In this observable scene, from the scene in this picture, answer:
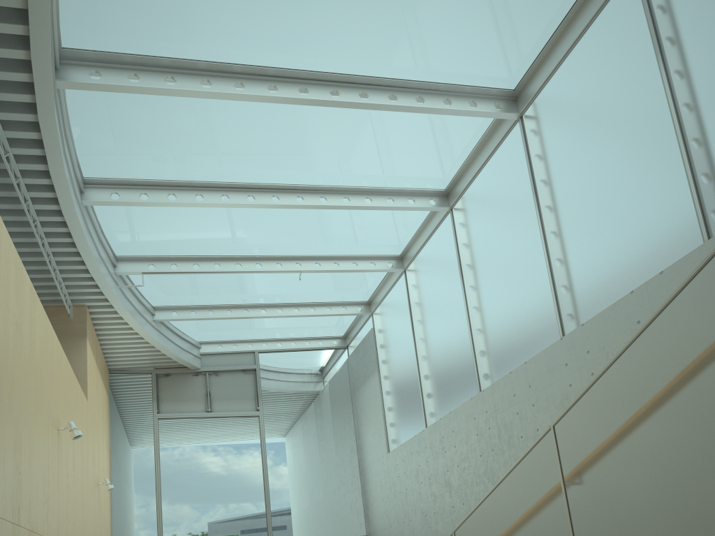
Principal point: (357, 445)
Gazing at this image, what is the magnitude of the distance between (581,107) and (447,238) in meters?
2.77

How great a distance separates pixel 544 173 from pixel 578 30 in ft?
3.88

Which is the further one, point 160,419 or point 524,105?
point 160,419

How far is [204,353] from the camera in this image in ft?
38.5

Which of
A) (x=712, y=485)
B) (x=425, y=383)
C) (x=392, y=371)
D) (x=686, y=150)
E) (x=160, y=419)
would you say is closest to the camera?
(x=712, y=485)

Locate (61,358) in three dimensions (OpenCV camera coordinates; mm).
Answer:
(-3095, -912, 6208)

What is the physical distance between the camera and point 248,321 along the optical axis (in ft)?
36.4

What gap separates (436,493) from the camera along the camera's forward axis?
8606mm

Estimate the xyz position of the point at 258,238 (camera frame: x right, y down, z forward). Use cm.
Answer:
(-137, -288, 824)

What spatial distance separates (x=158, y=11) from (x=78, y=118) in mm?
1469

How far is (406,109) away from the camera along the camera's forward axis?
589cm

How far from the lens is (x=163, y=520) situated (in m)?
10.8

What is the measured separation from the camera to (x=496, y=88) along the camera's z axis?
6142mm

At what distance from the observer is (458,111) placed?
238 inches

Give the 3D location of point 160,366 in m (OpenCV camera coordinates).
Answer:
(-3.80, -1.52, 11.42)

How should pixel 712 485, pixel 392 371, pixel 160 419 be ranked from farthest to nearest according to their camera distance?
pixel 160 419 → pixel 392 371 → pixel 712 485

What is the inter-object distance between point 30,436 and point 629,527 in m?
4.31

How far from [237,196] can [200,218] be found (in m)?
0.78

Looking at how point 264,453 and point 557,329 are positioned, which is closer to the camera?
point 557,329

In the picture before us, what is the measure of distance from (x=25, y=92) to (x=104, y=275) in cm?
302

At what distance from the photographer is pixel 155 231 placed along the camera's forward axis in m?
7.67

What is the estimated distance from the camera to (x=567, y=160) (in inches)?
221

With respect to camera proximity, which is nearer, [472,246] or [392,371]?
[472,246]
